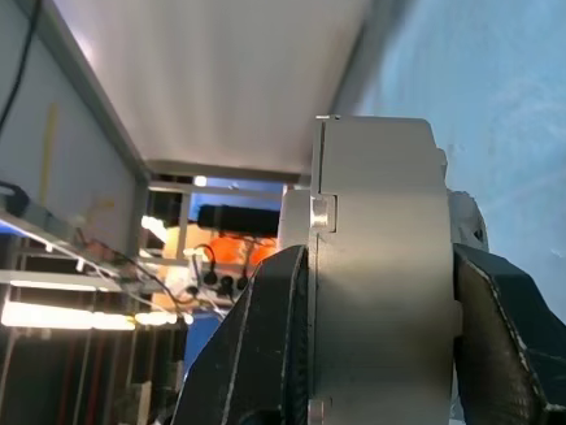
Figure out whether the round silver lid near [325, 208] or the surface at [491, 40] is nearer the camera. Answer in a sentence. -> Of the surface at [491, 40] and the round silver lid near [325, 208], nearest the camera position is the round silver lid near [325, 208].
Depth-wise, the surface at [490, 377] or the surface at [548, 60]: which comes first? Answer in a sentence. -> The surface at [490, 377] and the surface at [548, 60] differ in depth, and the closer of them is the surface at [490, 377].
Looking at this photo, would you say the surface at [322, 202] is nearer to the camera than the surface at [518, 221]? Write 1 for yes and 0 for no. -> 1
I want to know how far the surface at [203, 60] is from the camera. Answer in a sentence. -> The distance from the camera to the surface at [203, 60] is 33.3 inches.
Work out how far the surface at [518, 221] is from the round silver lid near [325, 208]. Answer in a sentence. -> The direct distance between the surface at [518, 221] and the round silver lid near [325, 208] works out to 6.3 inches.
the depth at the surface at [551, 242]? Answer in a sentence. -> Seen from the camera, the surface at [551, 242] lies at a depth of 7.6 inches.
